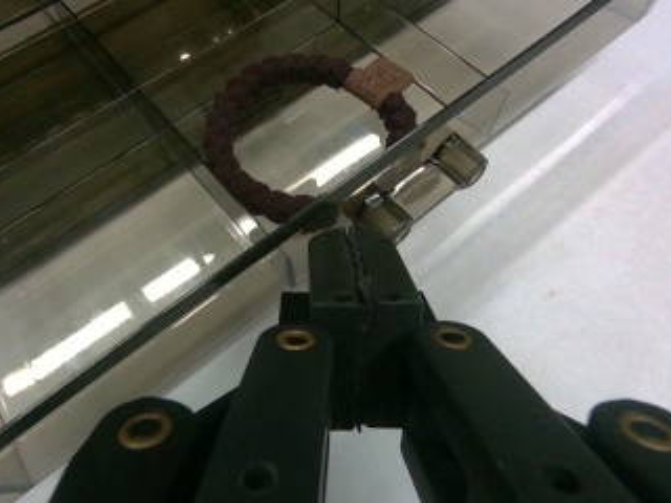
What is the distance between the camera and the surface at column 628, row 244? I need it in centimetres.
14.8 centimetres.

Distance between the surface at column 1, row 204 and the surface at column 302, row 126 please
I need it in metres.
0.108 metres.

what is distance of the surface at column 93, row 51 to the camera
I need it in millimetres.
207 millimetres.

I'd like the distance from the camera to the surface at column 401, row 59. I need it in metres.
0.197 metres.

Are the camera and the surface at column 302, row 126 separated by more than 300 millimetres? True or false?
False.

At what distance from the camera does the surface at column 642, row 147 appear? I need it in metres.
0.167 metres.

